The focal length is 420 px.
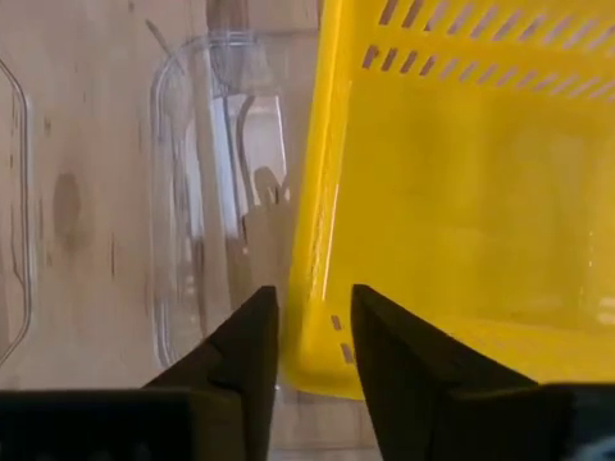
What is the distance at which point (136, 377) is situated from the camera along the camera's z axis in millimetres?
156

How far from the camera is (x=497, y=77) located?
151mm

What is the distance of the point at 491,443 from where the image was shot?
49mm

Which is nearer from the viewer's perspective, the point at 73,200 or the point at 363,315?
the point at 363,315

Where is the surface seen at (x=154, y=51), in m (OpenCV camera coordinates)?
(-0.060, -0.069, 0.156)

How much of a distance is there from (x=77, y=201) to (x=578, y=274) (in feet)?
0.629

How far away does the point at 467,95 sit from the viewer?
0.508ft

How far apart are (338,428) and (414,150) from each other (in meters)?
0.110

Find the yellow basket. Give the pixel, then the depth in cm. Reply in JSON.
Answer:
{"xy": [501, 204], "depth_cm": 15.8}

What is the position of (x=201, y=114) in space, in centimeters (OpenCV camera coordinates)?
(-4.1, -4.5, 15.8)

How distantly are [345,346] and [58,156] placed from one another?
12.9 cm

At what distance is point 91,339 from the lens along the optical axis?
0.154 m

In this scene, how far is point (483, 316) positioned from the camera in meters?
0.159

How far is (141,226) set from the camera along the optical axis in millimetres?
156

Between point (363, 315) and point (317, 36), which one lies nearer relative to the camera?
point (363, 315)

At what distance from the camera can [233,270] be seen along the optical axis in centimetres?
15.9

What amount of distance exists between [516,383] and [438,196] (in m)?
0.102
